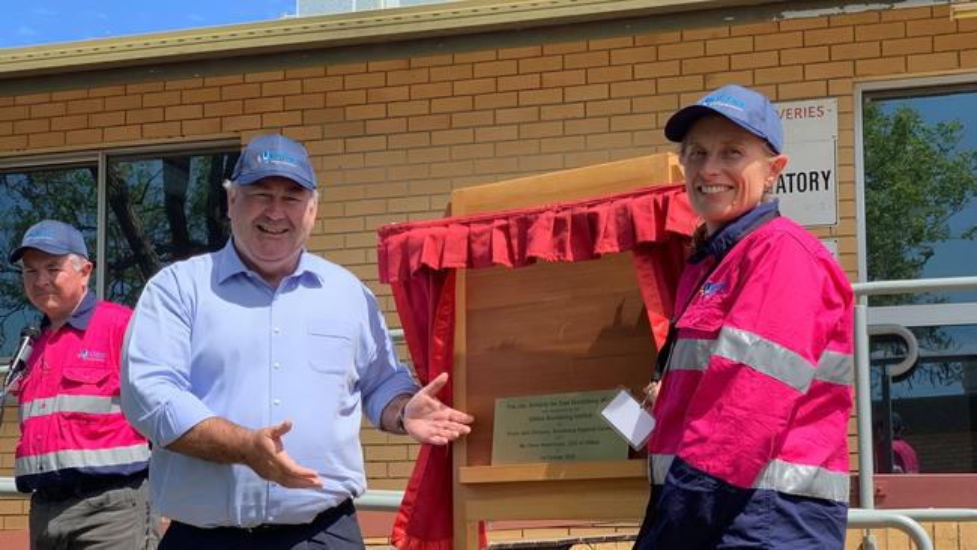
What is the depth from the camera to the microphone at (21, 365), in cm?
553.1
